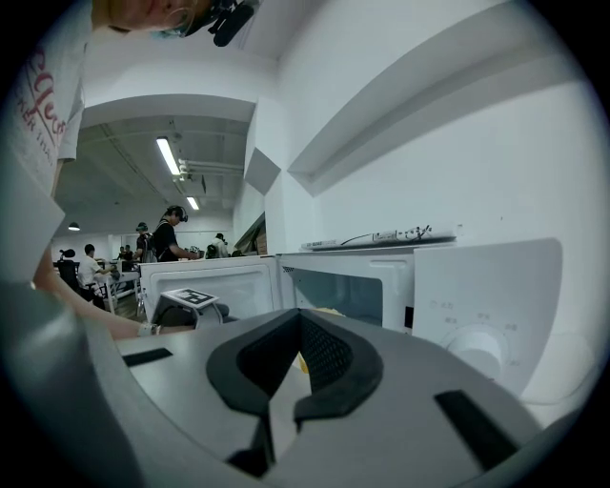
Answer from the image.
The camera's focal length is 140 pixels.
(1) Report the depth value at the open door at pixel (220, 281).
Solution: About 31.6 centimeters from the camera.
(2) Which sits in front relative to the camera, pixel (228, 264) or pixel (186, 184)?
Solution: Going with pixel (228, 264).
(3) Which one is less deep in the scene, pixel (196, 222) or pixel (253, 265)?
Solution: Pixel (253, 265) is the nearer one.
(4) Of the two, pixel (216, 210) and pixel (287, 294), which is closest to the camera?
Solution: Pixel (287, 294) is the nearer one.
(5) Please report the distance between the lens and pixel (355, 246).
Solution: It's about 18.6 centimeters away.
